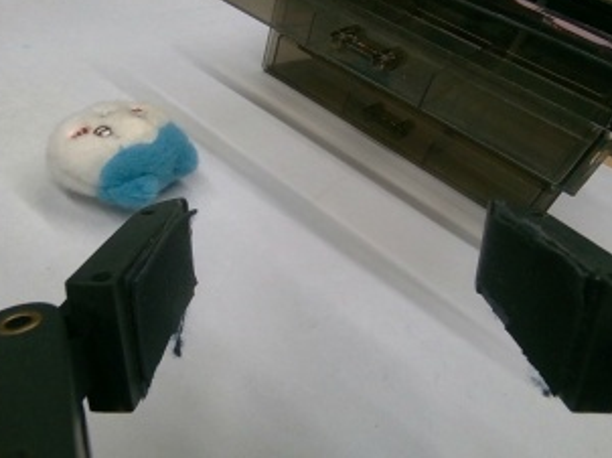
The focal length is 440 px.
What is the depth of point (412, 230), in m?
0.25
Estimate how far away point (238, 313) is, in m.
0.18
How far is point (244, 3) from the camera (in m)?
0.25
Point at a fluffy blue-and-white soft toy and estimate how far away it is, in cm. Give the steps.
Position in the image: (120, 153)
Edge pixels: (71, 190), (166, 116)
Size in the image = √((166 − 71)² + (190 − 116)²) = 120 px
Physical size ≈ 5.5 cm
Distance = focal length × physical size ÷ size in the image = 440 × 5.5 ÷ 120 = 20.2 cm
